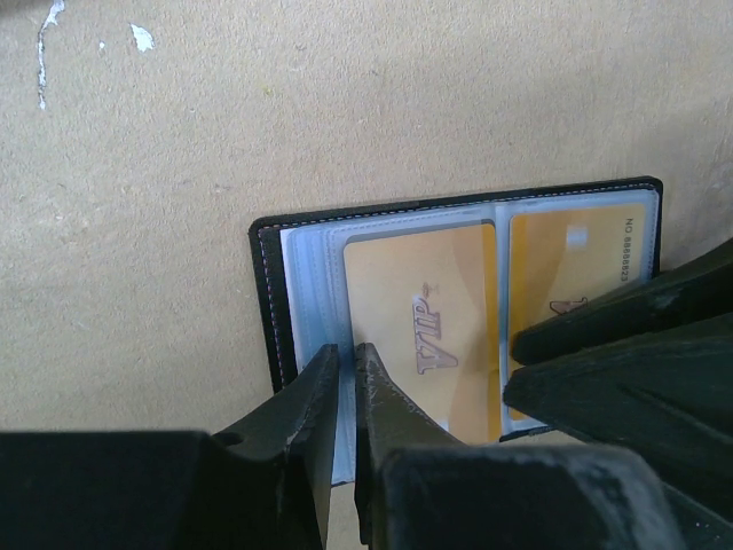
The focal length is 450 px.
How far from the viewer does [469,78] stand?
153 mm

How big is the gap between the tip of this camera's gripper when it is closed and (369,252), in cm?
3.4

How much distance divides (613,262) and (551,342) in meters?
0.042

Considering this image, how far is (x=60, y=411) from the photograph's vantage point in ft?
0.468

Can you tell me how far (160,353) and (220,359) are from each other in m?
0.019

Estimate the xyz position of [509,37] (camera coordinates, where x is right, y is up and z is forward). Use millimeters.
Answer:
(48, 84, 153)

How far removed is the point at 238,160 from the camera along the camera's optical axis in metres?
0.140

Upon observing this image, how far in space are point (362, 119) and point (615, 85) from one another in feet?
0.329

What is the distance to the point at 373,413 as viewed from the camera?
0.283 ft

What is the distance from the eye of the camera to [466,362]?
164 mm

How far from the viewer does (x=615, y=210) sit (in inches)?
6.69

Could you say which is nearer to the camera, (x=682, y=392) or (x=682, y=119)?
(x=682, y=392)

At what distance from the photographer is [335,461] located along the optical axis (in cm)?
16.6

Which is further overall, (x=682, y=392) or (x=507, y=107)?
(x=507, y=107)

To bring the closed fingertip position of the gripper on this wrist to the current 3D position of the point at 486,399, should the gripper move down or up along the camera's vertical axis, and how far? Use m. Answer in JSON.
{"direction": "down", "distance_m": 0.021}

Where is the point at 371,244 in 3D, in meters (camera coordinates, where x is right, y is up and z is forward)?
(0.000, 0.011, 0.150)

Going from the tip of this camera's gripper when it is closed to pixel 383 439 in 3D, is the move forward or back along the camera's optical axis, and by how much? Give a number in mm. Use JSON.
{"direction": "back", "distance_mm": 76}

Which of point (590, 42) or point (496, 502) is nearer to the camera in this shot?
point (496, 502)

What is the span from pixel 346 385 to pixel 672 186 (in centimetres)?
15.7

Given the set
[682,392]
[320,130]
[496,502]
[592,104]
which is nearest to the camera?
[496,502]

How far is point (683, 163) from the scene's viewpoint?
0.600ft

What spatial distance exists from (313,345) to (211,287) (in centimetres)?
3.9

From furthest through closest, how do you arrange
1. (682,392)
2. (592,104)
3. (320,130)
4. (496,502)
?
(592,104)
(320,130)
(682,392)
(496,502)

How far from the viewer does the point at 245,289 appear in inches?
5.87

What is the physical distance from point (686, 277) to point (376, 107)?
0.379 feet

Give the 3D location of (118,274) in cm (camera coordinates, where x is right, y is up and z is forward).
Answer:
(-7.9, 0.1, 13.8)

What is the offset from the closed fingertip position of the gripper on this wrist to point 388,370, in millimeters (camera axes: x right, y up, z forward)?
(14, -7, 8)
